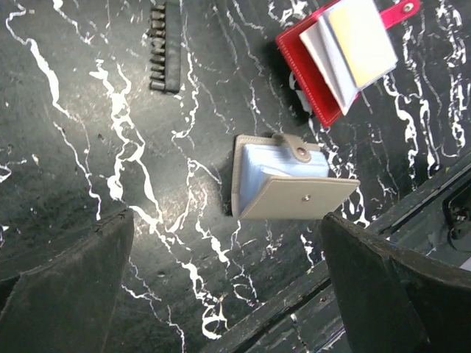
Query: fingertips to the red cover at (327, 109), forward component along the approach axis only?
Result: 181 millimeters.
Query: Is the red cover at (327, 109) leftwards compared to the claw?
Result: No.
